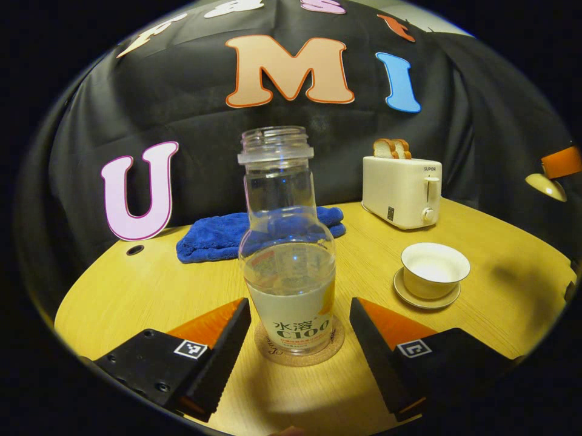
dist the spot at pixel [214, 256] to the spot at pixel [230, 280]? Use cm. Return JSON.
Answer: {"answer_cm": 6.9}
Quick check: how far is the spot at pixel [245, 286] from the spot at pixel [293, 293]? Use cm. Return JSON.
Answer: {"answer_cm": 17.1}
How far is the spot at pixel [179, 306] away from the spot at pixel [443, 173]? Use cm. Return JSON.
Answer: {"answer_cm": 79.0}
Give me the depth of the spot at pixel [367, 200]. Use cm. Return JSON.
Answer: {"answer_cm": 46.8}
